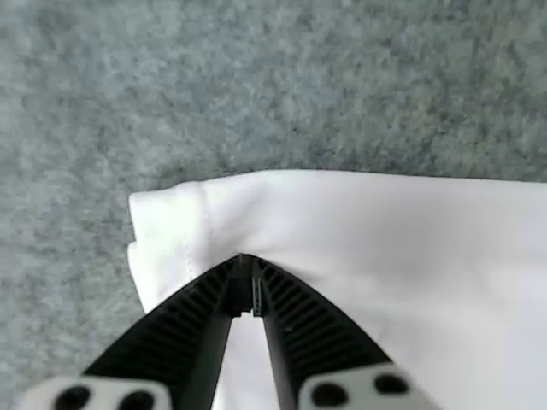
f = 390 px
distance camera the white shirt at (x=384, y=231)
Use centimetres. approx. 11.2cm
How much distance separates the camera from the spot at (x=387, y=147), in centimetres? approx. 10.3cm
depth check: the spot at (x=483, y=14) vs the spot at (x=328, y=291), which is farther the spot at (x=328, y=291)
